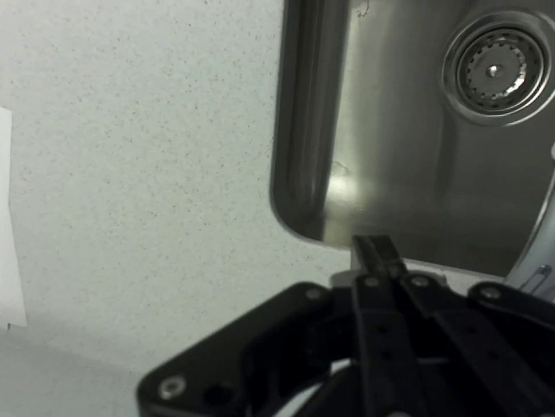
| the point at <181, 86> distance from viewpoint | 369 millimetres. |
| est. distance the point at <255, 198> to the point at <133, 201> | 129 millimetres. |
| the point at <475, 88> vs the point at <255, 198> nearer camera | The point at <255, 198>. |
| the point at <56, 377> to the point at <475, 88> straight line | 556 millimetres. |
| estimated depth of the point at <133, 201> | 424 millimetres. |
